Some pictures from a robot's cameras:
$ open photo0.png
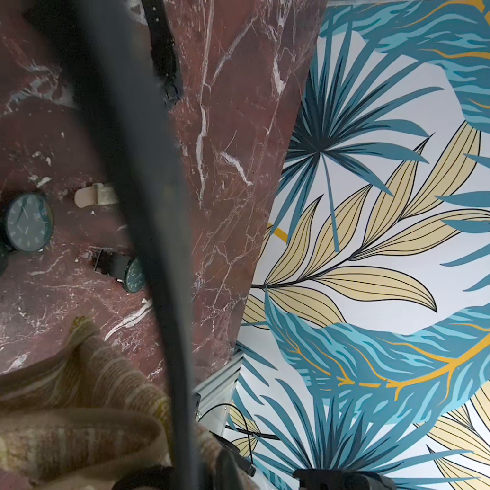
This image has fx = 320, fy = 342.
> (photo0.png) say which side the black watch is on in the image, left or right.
Left
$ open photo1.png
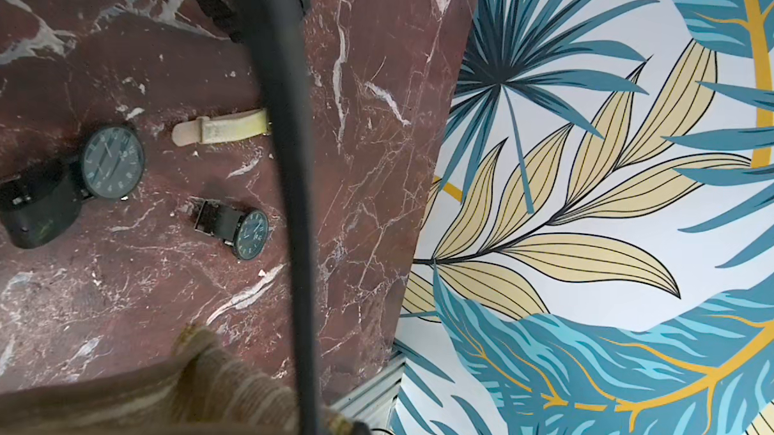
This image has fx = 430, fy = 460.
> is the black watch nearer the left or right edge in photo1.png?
Left
